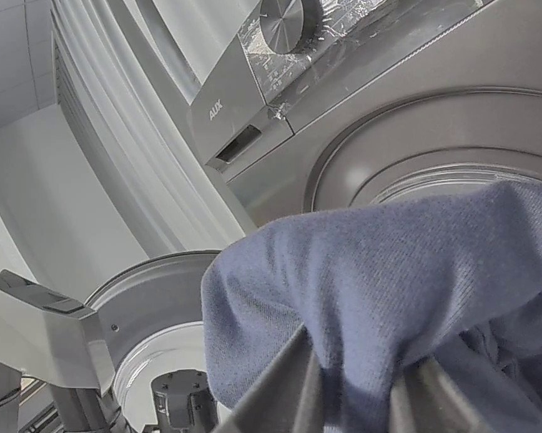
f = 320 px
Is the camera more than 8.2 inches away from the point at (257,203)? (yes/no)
Yes.

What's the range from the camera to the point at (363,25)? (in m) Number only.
0.189

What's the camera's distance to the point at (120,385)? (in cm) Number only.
40.7

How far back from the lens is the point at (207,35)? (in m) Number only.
1.106

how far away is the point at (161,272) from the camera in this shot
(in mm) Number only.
414

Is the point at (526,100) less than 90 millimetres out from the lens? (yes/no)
No.

